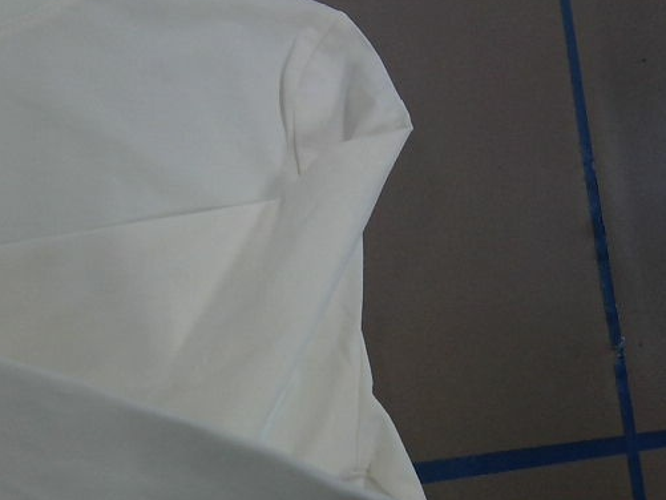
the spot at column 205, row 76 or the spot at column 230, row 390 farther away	The spot at column 205, row 76
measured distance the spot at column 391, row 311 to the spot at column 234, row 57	144mm
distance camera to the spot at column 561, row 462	324mm
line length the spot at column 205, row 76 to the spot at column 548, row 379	238mm
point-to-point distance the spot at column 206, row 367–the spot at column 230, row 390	14mm
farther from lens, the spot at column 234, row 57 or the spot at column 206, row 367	The spot at column 234, row 57
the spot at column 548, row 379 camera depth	334mm
